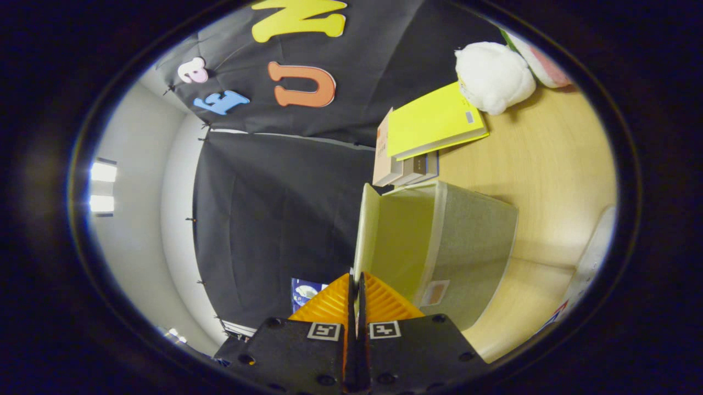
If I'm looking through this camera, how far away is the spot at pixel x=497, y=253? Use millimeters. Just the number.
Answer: 152
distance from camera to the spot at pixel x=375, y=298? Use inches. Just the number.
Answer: 3.7
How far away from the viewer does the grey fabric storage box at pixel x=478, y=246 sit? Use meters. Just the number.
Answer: 0.141
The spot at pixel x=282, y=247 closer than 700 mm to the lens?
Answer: no
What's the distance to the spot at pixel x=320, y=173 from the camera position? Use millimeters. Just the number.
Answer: 955
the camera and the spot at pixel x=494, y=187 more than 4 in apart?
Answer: yes
